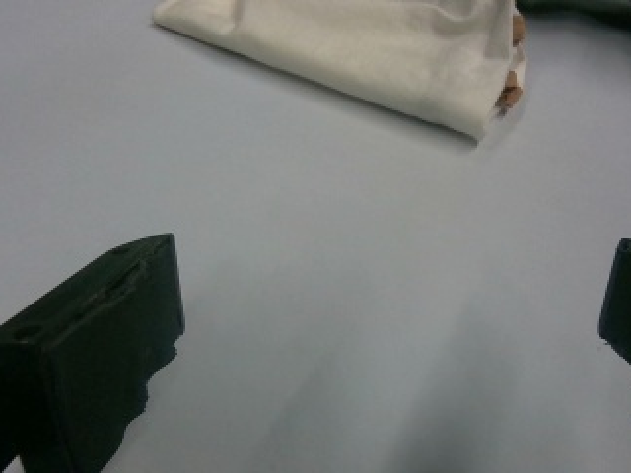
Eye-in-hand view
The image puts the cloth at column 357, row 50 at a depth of 236 millimetres.
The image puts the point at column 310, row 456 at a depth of 121 millimetres.
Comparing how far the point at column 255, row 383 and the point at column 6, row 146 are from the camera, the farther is the point at column 6, row 146.
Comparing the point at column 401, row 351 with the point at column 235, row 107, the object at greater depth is the point at column 235, row 107.
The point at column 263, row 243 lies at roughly 170 millimetres from the camera.
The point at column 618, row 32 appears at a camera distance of 300 millimetres.
